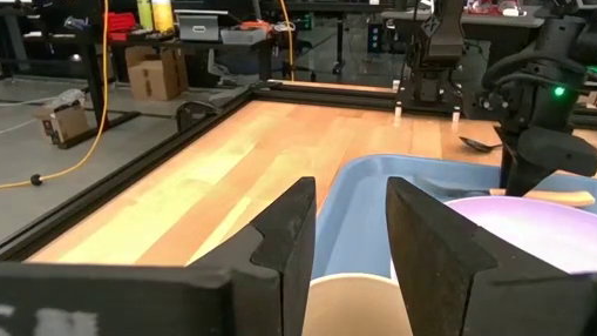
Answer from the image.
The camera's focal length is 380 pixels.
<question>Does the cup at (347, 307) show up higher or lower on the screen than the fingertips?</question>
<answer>lower</answer>
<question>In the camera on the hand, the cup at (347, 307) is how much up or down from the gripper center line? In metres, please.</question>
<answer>down by 0.096m</answer>
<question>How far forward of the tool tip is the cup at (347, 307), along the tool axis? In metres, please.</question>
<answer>around 0.054m</answer>
